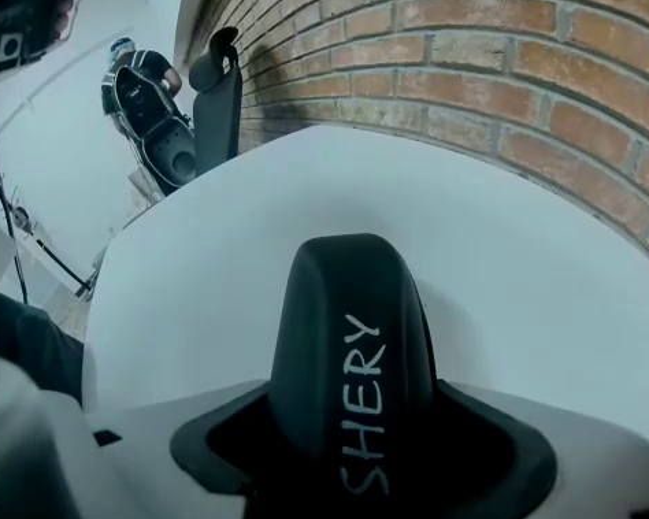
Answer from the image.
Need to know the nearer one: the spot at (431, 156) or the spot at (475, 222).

spot at (475, 222)

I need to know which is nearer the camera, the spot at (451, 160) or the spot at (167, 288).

spot at (167, 288)

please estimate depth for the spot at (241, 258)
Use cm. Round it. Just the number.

21

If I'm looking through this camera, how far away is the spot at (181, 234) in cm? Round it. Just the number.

28

